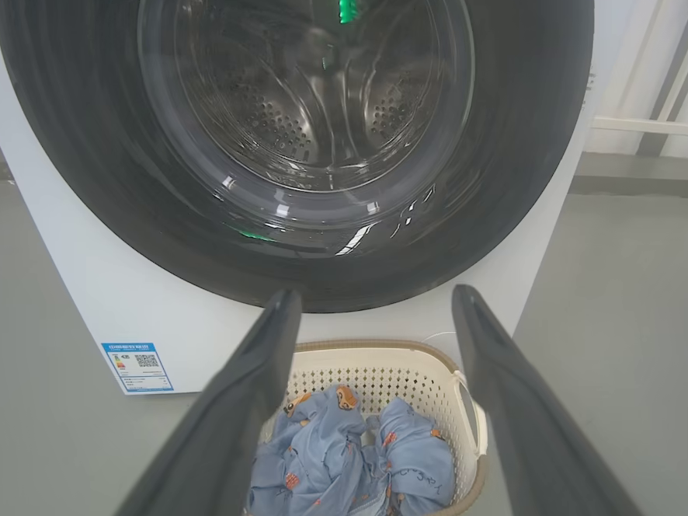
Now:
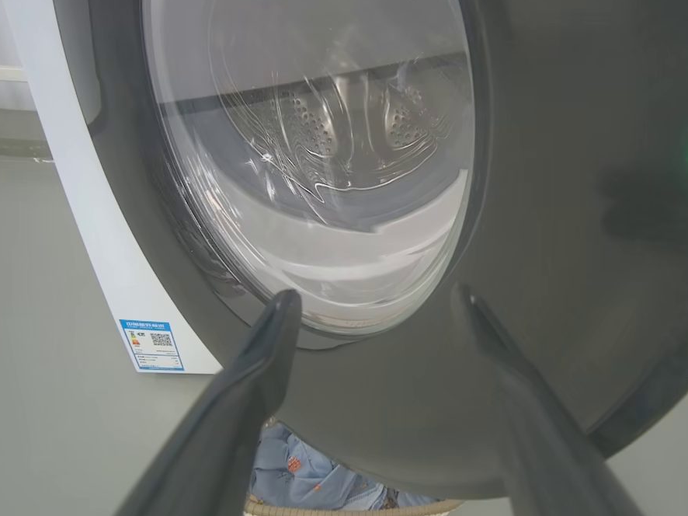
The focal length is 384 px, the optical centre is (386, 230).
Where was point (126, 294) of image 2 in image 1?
[105, 317]
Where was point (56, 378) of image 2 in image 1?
[41, 408]
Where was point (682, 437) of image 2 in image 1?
[686, 417]
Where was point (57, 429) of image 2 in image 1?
[45, 460]
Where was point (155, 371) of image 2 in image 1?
[144, 392]
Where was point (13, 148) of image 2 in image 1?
out of view
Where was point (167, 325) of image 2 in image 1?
[151, 346]
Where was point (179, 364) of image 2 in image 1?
[168, 384]
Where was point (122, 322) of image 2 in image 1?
[104, 346]
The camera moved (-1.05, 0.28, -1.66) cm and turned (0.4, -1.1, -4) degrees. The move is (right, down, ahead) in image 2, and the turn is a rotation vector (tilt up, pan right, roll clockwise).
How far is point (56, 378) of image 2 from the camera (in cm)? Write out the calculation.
Match in image 1: (41, 408)
Lens distortion: too large to triangulate
Estimated depth ≈ 56.2 cm
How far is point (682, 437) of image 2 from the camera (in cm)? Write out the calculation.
Match in image 1: (686, 417)
Lens distortion: too large to triangulate
Estimated depth ≈ 60.3 cm
